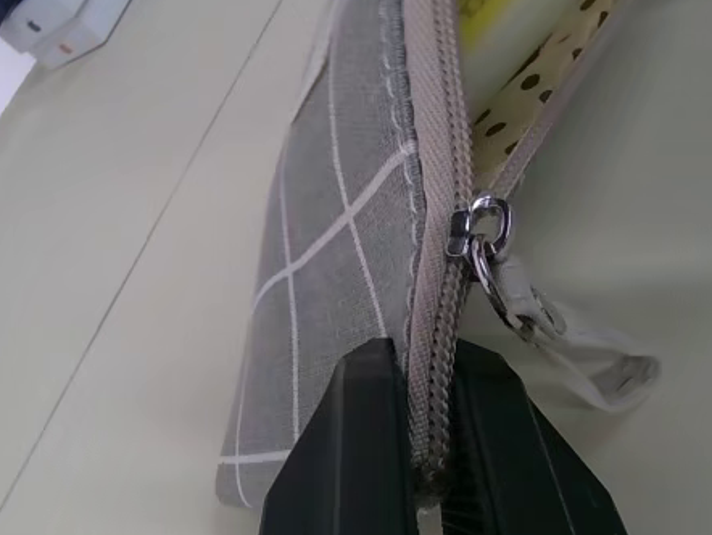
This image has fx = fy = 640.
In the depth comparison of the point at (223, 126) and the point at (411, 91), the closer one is the point at (411, 91).
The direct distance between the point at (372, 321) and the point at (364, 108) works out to 40 millimetres.
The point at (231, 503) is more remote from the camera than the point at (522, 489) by 99 millimetres.
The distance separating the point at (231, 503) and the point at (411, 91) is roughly 117 millimetres.
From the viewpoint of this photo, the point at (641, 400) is 119 millimetres away.
